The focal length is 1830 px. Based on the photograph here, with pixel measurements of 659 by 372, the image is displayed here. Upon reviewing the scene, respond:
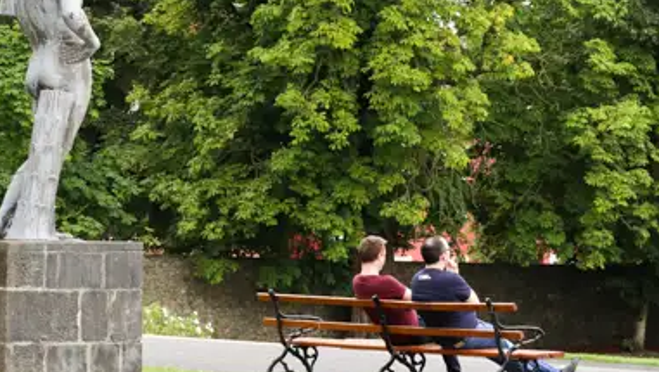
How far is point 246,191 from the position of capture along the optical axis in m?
36.6

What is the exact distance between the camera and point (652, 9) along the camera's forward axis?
128ft

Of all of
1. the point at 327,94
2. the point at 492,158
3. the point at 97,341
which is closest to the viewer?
the point at 97,341

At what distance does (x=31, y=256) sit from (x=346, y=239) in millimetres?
24367

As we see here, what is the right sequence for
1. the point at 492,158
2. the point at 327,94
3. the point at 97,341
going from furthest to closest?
1. the point at 492,158
2. the point at 327,94
3. the point at 97,341

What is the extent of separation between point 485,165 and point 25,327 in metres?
29.6

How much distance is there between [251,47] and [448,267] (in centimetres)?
2048

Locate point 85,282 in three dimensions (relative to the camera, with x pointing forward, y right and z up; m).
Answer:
(12.91, -1.72, -0.68)

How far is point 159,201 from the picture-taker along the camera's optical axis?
1536 inches

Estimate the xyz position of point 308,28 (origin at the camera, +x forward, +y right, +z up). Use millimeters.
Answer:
(35330, -400, 3034)

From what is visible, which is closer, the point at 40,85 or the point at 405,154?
the point at 40,85

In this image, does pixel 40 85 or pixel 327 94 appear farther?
pixel 327 94

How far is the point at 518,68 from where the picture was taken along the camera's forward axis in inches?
1451

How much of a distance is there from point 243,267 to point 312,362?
21764 millimetres

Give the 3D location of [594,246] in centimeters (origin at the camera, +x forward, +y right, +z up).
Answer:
(3931, 567, -130)

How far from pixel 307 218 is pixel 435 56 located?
4102mm

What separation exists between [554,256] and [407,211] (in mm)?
8917

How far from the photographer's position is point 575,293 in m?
45.3

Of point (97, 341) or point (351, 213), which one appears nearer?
point (97, 341)

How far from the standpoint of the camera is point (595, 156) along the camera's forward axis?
37.8 metres

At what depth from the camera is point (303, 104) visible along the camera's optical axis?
35304 millimetres

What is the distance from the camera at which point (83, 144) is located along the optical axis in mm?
40630

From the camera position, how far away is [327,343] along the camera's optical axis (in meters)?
18.2
